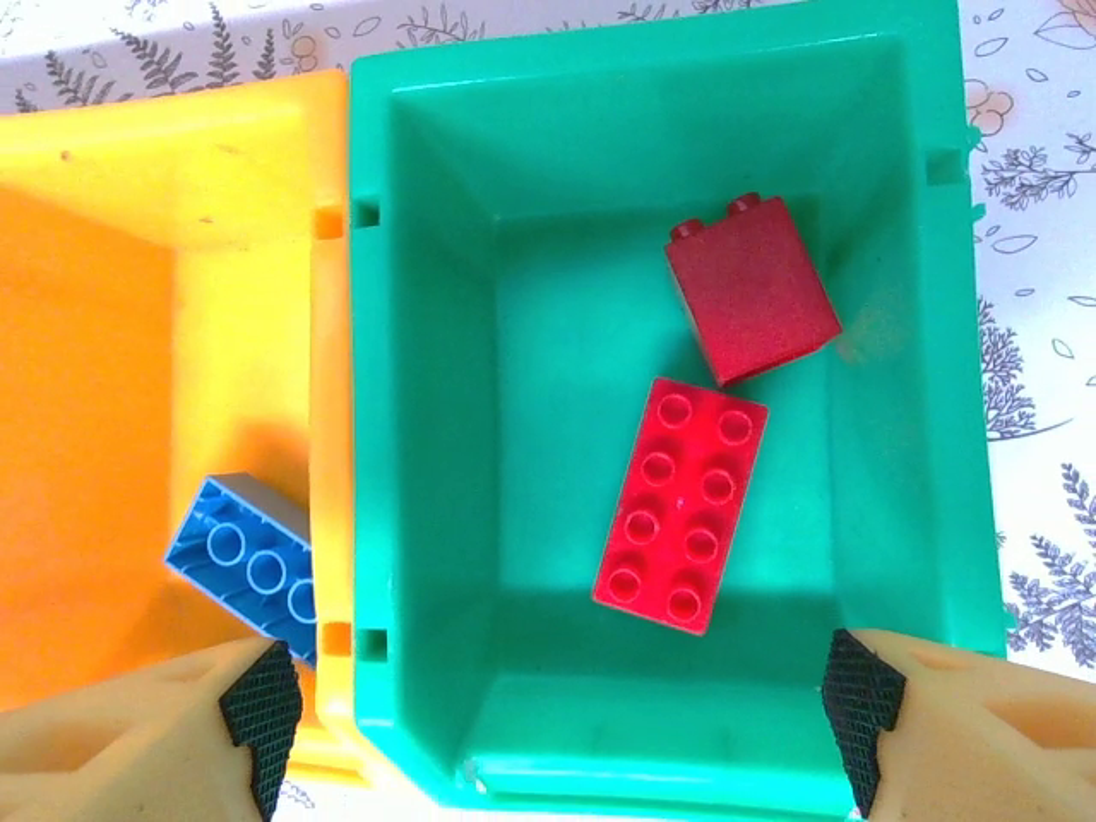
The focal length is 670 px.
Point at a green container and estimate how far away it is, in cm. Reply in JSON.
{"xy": [526, 170], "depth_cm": 17.7}
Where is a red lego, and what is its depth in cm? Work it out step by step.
Pixel: (697, 440)
Endpoints: (648, 617), (712, 391)
Size in pixels = sqrt((712 - 648)^2 + (617 - 391)^2) = 235 px
Actual size ≈ 6.2 cm
Distance = focal length * actual size / size in pixels = 670 * 6.2 / 235 = 17.7 cm
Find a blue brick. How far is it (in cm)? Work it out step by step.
Pixel: (242, 547)
Endpoints: (233, 612), (301, 509)
Size in pixels = sqrt((301 - 233)^2 + (612 - 509)^2) = 123 px
Actual size ≈ 3.6 cm
Distance = focal length * actual size / size in pixels = 670 * 3.6 / 123 = 19.6 cm
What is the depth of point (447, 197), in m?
0.169
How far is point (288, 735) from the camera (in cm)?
9.2
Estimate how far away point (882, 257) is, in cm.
13.9
